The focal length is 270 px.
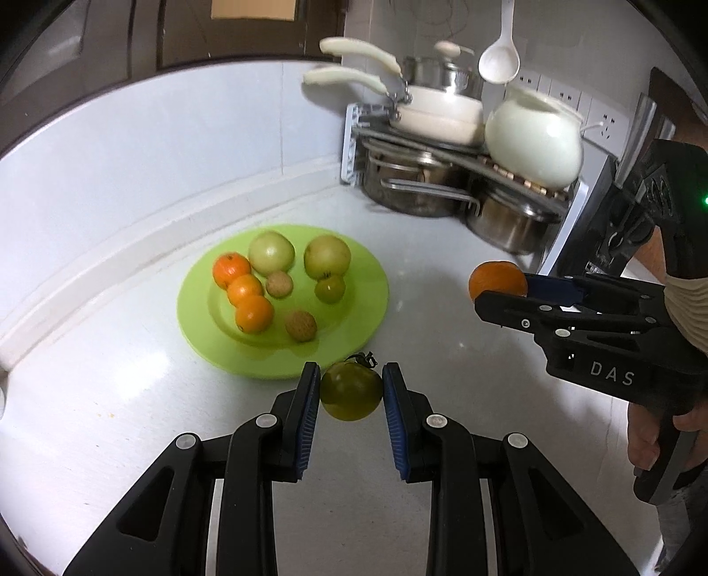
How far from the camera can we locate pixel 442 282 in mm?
324

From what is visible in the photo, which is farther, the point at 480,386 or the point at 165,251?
the point at 165,251

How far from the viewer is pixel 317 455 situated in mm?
174

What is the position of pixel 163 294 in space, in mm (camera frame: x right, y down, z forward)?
(-225, -7, 269)

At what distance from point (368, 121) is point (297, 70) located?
6.56 inches

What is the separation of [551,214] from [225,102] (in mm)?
504

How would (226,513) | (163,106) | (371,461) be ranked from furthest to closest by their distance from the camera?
(163,106) > (371,461) > (226,513)

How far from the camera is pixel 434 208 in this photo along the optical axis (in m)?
0.424

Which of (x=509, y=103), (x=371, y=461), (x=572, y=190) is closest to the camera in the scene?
(x=371, y=461)

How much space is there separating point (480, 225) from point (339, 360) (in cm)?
34.1

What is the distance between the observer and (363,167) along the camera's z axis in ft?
1.621

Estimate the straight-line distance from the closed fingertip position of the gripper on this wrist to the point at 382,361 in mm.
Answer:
112

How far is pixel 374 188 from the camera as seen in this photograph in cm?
44.1

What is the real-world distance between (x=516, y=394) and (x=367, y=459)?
0.511 ft

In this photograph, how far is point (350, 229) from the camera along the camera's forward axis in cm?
39.1

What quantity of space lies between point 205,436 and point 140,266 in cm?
26.8

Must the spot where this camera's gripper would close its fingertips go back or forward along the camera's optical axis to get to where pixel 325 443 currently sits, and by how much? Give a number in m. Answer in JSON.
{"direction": "forward", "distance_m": 0.051}

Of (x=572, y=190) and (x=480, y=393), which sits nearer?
(x=480, y=393)

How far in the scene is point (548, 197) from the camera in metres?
0.276

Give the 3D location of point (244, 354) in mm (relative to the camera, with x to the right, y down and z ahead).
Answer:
(-90, 45, 214)

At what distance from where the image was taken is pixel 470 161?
1.052 feet

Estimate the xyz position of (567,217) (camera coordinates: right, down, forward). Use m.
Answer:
(0.275, -0.106, 0.252)

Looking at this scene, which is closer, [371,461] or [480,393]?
[371,461]

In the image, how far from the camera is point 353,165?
474mm

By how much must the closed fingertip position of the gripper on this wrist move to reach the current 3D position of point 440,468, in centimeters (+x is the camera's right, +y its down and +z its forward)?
(2.4, 1.0, -7.0)

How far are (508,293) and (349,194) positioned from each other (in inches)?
16.15

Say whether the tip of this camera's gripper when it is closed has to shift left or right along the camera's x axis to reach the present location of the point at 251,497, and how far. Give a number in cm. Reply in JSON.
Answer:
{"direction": "left", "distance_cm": 2.3}
